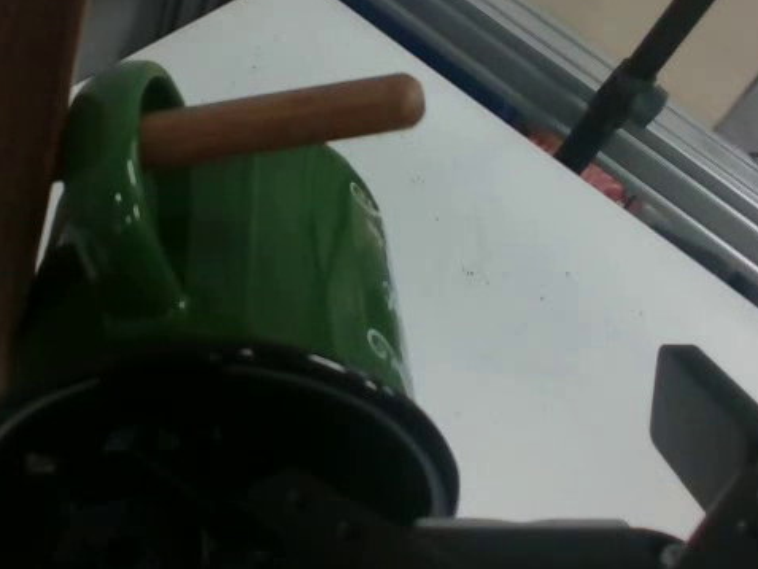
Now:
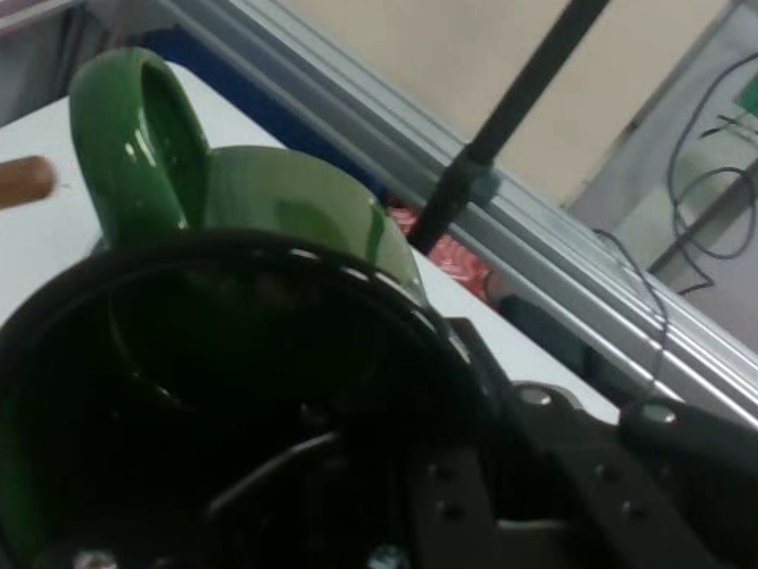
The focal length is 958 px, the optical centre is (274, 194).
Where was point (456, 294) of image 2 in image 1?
[620, 222]
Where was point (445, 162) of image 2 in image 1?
[594, 85]
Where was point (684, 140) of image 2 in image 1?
out of view
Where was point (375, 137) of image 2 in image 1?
[510, 59]
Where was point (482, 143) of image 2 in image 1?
[642, 59]
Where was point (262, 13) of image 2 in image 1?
out of view
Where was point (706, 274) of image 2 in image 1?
out of view
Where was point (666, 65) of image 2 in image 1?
out of view
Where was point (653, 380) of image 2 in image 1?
out of view
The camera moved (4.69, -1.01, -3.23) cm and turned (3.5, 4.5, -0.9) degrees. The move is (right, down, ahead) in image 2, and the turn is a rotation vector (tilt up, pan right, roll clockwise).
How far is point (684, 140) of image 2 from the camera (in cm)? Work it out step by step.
Same point in image 1: out of view, so can't triangulate
Estimated depth ≈ 95.1 cm
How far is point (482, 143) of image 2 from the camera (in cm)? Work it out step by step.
Same point in image 1: (642, 59)
Lens distortion: small
Without the rotation = (642, 59) rotated by (-3.5, -4.5, 0.9) degrees = (557, 126)
Parallax in x = 557 - 482 = 75 px
Pixels from centre = 557 - 274 = 283 px
Depth = (focal length × move right - pixels from centre × move ahead) / parallax = (958 × 4.69 - 283 × (-3.23)) / 75 = (4493.02 - (-914.09)) / 75 = 5407.11 / 75 = 72.1 cm
